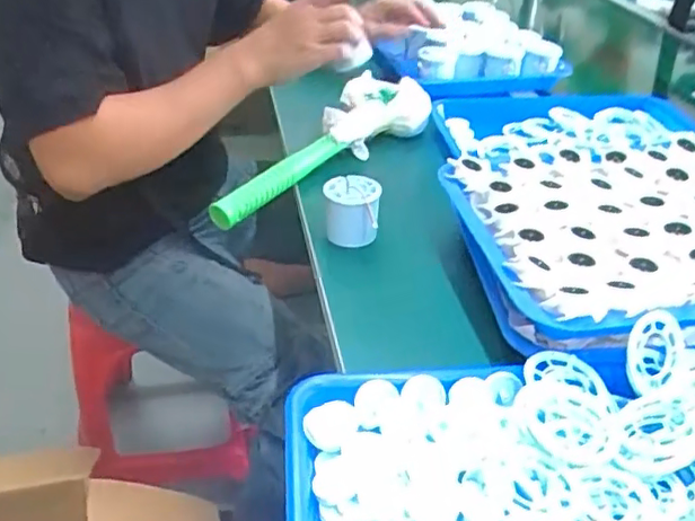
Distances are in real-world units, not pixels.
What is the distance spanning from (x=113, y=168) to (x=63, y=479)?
15.24 inches

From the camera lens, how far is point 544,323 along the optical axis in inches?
18.64

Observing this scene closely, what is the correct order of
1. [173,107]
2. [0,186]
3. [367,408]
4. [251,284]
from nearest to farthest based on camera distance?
1. [367,408]
2. [173,107]
3. [251,284]
4. [0,186]

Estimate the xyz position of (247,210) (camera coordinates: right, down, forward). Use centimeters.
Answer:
(-10.9, -5.5, 74.3)

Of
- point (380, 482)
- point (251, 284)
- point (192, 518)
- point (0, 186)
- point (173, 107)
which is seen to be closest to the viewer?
point (380, 482)

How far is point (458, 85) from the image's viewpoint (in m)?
1.00

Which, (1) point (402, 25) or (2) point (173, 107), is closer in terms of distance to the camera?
(2) point (173, 107)

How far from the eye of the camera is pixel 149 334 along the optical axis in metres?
0.94

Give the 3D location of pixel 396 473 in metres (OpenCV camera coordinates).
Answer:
(0.030, 0.130, 0.416)

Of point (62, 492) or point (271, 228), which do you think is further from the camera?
point (271, 228)

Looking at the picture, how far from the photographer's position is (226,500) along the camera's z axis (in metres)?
1.24

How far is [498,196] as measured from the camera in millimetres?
609

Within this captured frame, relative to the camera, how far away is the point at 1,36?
0.75m

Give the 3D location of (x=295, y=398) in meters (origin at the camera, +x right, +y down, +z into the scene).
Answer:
(-0.035, 0.093, 0.456)

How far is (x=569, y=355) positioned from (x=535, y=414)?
70mm

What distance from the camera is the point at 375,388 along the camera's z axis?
471mm

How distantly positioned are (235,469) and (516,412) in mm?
840

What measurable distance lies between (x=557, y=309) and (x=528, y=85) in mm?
629

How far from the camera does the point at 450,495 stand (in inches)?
15.93

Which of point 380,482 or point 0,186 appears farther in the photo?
point 0,186

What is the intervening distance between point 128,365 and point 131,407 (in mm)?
119

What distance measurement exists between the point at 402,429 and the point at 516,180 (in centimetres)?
28.4

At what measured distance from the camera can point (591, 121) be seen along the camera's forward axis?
2.950 ft
